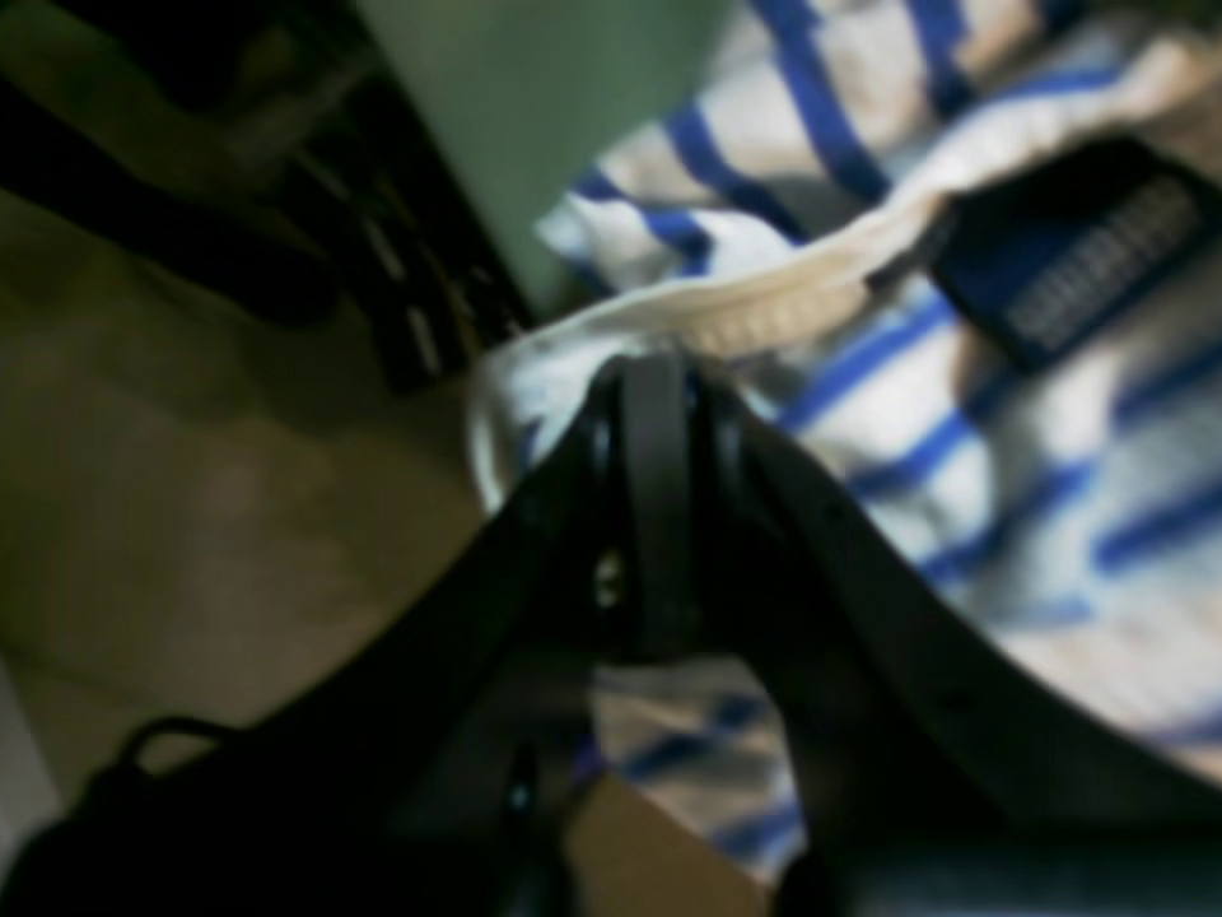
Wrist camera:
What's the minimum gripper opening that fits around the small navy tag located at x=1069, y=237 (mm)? Just about 36 millimetres.
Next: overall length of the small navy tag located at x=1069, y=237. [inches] Around 2.1 inches long.
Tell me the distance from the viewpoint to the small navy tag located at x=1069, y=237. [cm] Estimated at 15.2 centimetres.
